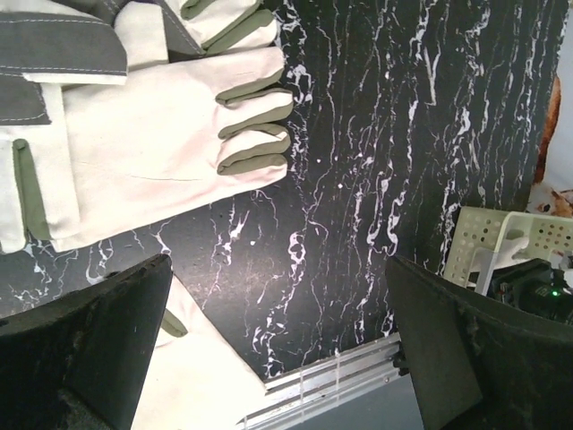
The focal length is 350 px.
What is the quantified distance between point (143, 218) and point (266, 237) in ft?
0.47

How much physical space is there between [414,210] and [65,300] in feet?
1.70

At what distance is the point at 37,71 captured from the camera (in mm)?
248

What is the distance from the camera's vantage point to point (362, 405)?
589mm

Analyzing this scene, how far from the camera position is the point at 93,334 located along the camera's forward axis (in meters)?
0.09

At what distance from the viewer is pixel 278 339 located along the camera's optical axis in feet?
1.51

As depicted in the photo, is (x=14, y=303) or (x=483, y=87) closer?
(x=14, y=303)

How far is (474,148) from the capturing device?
0.58 metres

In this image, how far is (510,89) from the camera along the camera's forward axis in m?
0.59

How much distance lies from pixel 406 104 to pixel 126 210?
14.96 inches

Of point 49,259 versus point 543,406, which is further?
point 49,259

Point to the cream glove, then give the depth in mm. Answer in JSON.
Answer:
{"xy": [152, 152], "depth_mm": 315}

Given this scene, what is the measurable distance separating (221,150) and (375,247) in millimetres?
281

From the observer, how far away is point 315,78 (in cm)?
39.6

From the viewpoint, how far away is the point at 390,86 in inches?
17.88

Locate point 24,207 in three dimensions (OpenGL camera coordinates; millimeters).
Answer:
(-199, 8, -270)

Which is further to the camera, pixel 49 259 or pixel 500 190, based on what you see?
pixel 500 190

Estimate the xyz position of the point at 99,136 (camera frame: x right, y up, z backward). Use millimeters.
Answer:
(-150, 68, -290)
